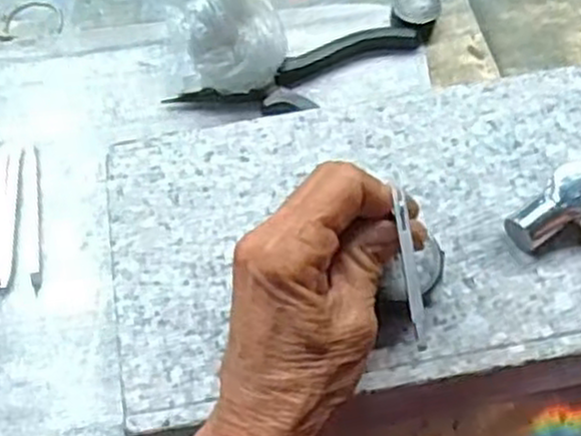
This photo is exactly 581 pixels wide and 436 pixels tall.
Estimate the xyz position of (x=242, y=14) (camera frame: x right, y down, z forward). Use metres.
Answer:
(-0.027, -0.117, 0.443)

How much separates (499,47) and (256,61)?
0.156 m

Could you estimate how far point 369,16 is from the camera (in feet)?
1.651

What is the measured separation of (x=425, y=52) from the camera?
486mm

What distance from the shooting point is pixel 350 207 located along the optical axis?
0.910 feet

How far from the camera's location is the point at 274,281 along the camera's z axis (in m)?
0.267

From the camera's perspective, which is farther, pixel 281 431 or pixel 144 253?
pixel 144 253

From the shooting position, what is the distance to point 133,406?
32.2 centimetres

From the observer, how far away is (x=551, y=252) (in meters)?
0.346

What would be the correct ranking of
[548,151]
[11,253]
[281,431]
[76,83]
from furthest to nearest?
[76,83] > [11,253] > [548,151] > [281,431]

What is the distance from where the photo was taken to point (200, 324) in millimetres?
336

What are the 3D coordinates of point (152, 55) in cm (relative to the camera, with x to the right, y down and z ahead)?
(-8.8, -10.3, 49.1)

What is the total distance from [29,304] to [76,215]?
0.057 meters

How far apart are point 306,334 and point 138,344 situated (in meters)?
0.096

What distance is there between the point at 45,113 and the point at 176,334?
209mm

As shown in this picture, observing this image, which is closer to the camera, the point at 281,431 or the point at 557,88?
the point at 281,431

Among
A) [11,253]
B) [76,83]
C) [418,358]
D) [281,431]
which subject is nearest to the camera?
[281,431]

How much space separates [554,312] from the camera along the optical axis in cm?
33.5

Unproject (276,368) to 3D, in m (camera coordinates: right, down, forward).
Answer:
(-0.005, 0.053, 0.272)

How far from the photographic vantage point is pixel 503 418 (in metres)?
0.403

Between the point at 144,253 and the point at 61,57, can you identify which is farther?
the point at 61,57

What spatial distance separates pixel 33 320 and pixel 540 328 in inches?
10.27

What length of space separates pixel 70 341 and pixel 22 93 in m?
0.168
